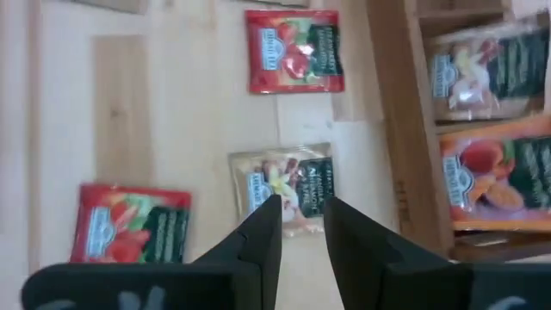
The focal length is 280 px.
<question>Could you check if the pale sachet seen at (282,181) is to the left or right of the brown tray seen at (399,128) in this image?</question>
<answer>left</answer>
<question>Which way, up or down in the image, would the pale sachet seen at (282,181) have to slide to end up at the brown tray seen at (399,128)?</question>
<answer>up</answer>
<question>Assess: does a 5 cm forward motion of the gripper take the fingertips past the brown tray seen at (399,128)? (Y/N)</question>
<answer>N</answer>
